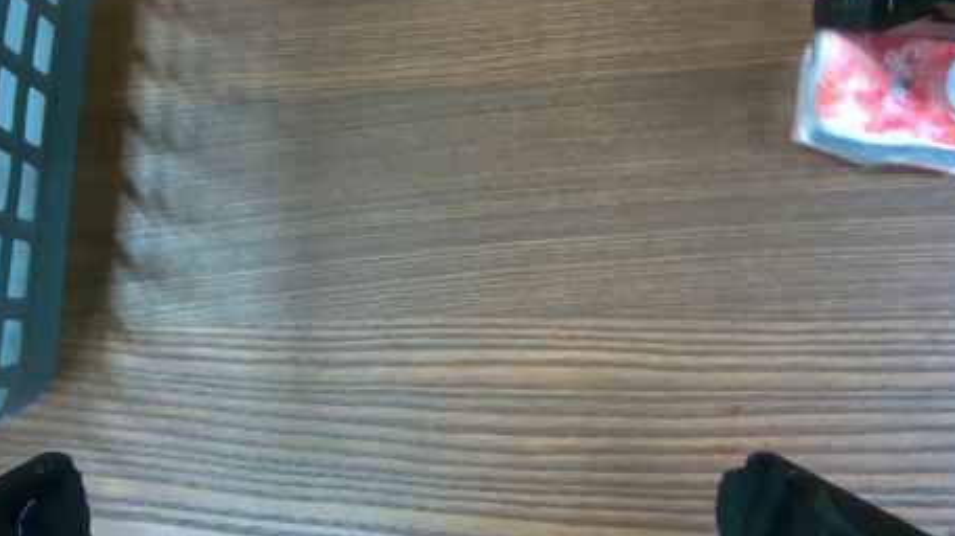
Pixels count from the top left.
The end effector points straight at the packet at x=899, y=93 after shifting 20.8 centimeters right and 0.5 centimeters up.
